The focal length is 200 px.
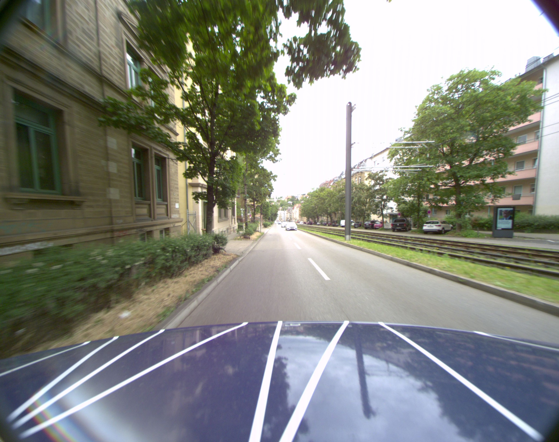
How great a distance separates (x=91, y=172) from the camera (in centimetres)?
569

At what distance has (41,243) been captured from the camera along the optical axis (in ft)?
14.3

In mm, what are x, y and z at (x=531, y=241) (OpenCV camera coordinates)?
(19051, 1409, 14903)

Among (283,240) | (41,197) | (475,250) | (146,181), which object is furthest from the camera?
(283,240)

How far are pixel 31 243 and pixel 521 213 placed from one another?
37.2 m

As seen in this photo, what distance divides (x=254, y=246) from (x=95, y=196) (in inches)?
348

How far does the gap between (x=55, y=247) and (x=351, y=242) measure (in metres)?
13.5

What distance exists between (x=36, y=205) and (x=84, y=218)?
1248 millimetres

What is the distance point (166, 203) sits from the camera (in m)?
9.55

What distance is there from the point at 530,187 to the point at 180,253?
34.4m

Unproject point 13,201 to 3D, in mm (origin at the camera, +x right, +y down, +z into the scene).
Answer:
(-5487, -455, 4026)

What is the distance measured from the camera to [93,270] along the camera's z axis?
101 inches

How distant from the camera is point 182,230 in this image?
13510mm

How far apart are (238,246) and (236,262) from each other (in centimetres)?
541

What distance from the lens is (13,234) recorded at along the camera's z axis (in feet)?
13.1

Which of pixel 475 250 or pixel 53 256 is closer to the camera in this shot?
pixel 53 256

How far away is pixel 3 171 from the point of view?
3.85m

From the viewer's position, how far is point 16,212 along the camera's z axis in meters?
4.04

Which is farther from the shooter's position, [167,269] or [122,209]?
[122,209]

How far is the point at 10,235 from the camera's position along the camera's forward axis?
3.96m

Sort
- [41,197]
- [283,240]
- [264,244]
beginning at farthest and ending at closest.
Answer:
1. [283,240]
2. [264,244]
3. [41,197]

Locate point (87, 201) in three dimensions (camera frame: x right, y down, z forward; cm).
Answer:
(-548, -61, 556)
